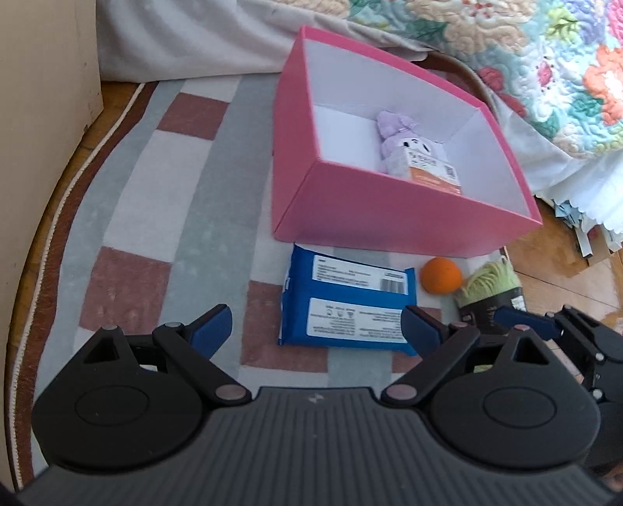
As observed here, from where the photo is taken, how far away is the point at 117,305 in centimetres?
17.7

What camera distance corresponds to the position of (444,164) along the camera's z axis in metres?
0.309

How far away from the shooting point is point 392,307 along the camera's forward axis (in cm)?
23.9

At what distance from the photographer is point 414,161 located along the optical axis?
0.937 ft

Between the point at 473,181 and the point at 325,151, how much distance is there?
221mm

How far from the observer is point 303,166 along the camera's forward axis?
0.587ft

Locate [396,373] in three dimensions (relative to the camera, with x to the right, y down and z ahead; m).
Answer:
(0.075, 0.121, 0.237)

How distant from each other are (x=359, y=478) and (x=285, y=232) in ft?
0.681

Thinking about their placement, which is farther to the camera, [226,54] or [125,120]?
[226,54]

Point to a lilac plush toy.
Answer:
(401, 140)

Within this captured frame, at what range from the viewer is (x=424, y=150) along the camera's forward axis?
13.08 inches

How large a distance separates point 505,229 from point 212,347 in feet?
0.956

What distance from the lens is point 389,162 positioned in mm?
307

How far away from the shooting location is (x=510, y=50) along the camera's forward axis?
0.820ft

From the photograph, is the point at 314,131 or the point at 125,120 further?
the point at 125,120

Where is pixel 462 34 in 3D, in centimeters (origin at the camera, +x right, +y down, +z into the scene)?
(19.4, -26.8, 27.1)

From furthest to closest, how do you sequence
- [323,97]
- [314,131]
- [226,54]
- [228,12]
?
1. [323,97]
2. [226,54]
3. [228,12]
4. [314,131]

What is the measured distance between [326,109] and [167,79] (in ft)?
0.683
